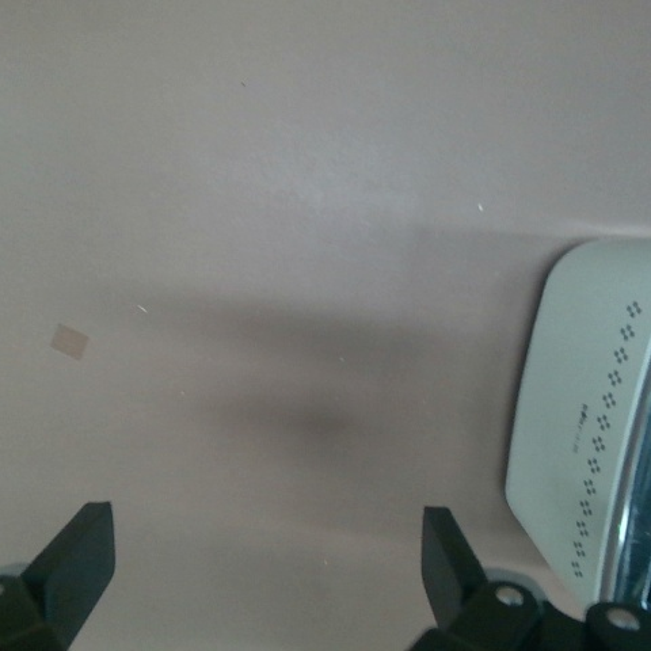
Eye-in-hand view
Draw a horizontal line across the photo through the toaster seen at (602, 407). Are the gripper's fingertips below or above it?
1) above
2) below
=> 2
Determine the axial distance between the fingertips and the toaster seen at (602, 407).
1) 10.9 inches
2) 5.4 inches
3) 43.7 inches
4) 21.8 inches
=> 2
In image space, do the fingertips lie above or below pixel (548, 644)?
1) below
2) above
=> 2
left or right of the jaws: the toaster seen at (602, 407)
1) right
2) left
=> 1
